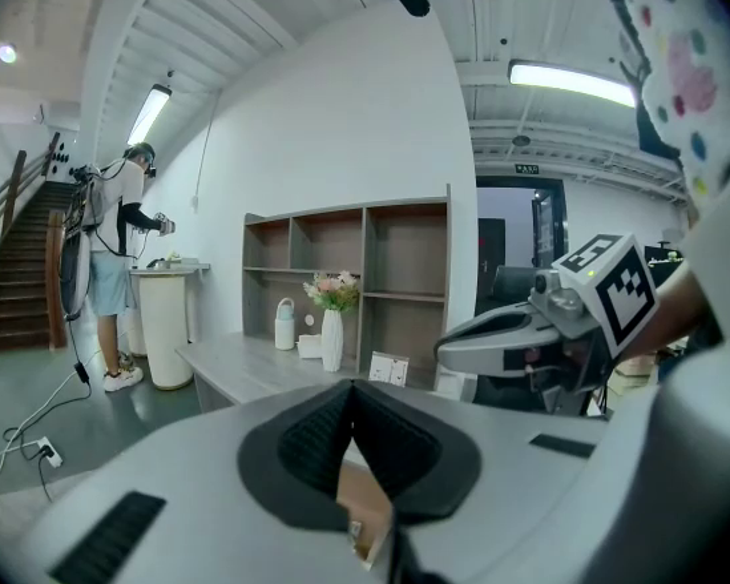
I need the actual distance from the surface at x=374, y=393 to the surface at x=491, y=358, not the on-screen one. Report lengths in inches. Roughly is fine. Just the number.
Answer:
4
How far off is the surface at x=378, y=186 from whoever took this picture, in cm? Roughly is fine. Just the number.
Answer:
71
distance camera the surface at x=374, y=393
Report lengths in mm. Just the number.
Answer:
99
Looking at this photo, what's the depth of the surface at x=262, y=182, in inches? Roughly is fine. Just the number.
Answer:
37
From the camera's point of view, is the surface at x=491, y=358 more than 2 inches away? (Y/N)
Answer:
Y.
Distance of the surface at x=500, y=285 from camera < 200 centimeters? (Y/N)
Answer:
Y.
